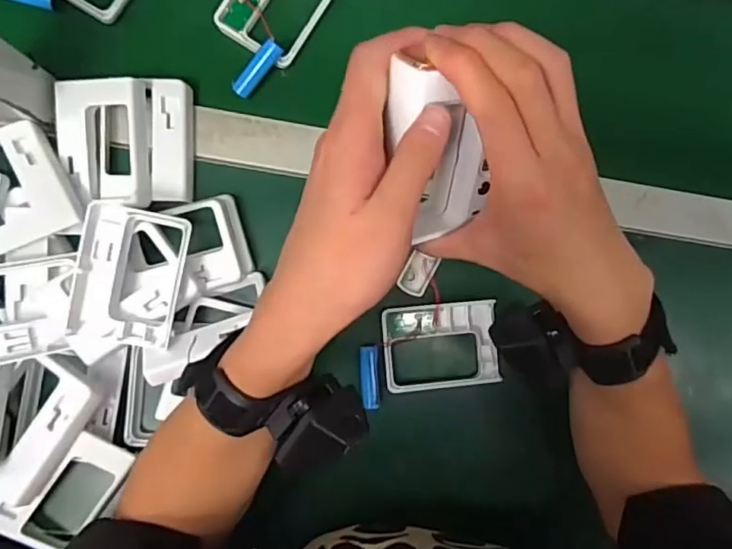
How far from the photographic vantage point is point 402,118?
0.26 m

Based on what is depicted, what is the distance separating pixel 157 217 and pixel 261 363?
173 mm

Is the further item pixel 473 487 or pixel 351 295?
pixel 473 487

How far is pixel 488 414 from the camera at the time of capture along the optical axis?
18.86 inches

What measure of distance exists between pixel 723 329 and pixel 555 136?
1.173ft

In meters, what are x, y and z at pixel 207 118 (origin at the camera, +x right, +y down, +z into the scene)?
(-0.123, -0.123, 0.454)

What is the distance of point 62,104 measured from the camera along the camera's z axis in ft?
1.44

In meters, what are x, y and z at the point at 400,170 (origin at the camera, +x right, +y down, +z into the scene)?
(0.015, -0.045, 0.243)

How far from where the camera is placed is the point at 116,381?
17.28 inches

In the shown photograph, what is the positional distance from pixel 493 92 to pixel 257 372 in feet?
0.57

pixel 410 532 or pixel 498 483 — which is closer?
pixel 410 532

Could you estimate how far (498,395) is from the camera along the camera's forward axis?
475mm

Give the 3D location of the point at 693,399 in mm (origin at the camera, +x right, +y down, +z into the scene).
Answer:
(292, 111, 475)

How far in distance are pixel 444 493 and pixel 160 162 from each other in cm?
36.0

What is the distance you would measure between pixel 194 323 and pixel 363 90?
257 mm

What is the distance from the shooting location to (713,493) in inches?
14.29

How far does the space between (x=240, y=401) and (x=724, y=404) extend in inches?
17.03

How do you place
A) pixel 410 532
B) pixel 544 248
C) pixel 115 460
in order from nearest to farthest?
pixel 544 248 < pixel 410 532 < pixel 115 460

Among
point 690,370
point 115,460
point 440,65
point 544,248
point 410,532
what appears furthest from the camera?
point 690,370

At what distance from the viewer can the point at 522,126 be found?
244 millimetres

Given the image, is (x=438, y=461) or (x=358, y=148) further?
(x=438, y=461)

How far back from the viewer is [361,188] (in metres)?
0.24

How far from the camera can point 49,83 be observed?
43.2 cm
